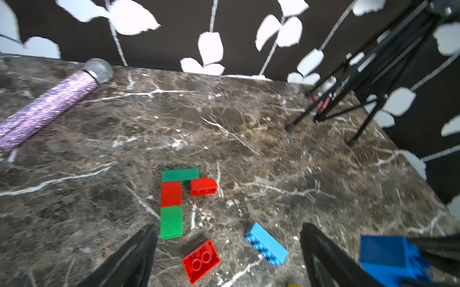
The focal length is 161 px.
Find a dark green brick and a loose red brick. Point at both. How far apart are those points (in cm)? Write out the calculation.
Dark green brick: at (180, 174), depth ≈ 28.6 cm
Loose red brick: at (201, 261), depth ≈ 23.7 cm
Offset across the image ≈ 11.9 cm
Depth offset = 28.6 - 23.7 = 4.9 cm
Straight-line distance = sqrt(offset across the image^2 + depth offset^2) = sqrt(11.9^2 + 4.9^2) = 12.9 cm
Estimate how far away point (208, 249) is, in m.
0.246
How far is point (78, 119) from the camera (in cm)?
32.9
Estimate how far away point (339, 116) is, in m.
0.558
